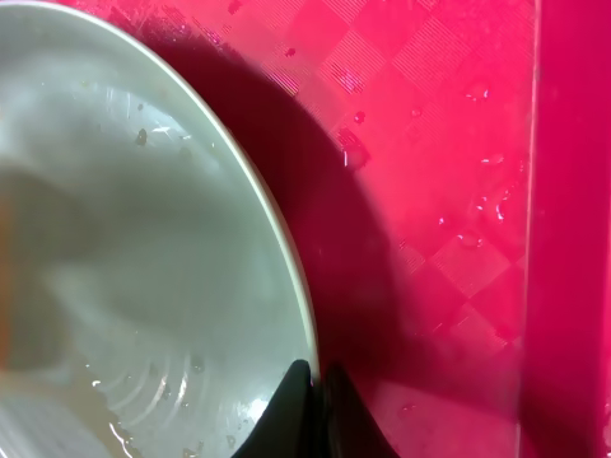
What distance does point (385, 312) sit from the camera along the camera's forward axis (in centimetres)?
10.0

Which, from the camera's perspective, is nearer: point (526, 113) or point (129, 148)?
point (526, 113)

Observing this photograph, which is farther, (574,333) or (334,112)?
(334,112)

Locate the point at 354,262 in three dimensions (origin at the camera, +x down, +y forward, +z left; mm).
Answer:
(8, 101, -12)

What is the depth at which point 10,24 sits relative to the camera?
111 mm

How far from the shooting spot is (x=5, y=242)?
14.5cm

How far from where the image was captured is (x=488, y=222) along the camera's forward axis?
88mm

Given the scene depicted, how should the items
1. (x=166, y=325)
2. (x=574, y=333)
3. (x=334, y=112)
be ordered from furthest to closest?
(x=166, y=325) > (x=334, y=112) > (x=574, y=333)

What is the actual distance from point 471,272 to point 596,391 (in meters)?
0.031

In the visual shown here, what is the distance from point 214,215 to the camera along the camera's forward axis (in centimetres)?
10.7

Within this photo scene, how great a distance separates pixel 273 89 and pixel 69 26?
0.182 ft

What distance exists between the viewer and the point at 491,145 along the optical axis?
8.5 cm

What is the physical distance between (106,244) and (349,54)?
8.8 cm

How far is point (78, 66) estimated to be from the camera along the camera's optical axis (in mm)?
115

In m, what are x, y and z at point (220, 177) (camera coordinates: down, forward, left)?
(-0.013, 0.105, 0.021)

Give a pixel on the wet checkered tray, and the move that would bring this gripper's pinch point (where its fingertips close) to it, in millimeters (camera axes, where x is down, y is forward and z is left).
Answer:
[448,166], offset (-48, -6, -29)

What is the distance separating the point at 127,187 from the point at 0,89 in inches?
2.18

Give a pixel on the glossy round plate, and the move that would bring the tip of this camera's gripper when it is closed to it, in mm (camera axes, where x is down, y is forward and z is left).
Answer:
(105, 191), offset (-45, 26, 60)

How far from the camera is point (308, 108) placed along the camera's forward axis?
0.329 ft
